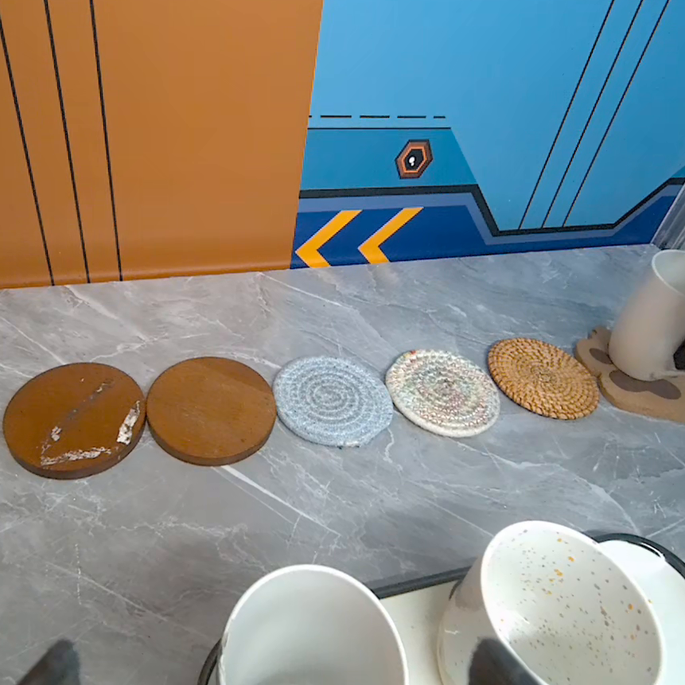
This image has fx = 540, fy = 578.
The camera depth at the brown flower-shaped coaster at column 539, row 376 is 53.4 centimeters.
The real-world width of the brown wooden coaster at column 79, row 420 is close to 10.8 centimeters.
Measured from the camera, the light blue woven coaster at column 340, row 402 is 47.8 centimeters away.
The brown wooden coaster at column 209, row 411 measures 10.7 centimeters across.
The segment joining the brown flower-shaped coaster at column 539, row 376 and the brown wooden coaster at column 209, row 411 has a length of 33.1 centimeters.
